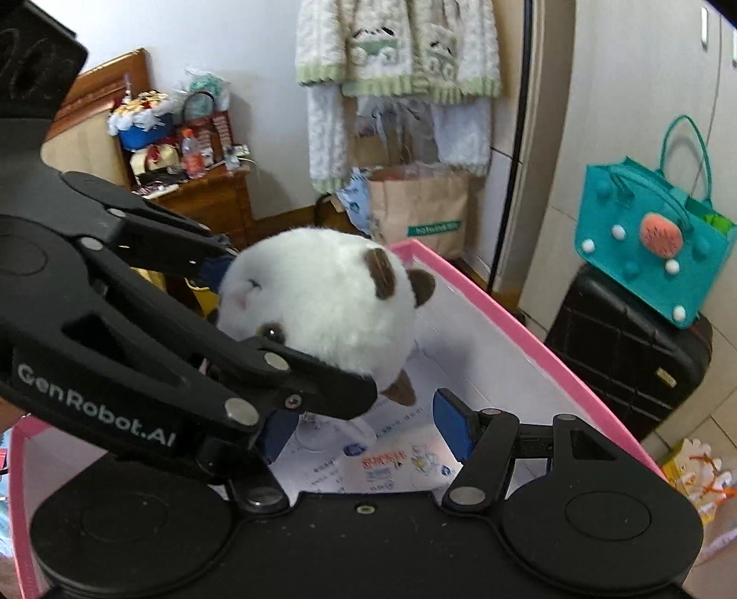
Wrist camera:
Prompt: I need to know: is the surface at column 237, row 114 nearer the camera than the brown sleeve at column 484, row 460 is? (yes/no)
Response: Can't see any brown sleeve.

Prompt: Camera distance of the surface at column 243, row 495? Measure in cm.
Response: 5.6

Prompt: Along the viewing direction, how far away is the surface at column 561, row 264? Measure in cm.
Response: 82.9

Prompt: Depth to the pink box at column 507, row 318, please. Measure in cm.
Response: 16.4

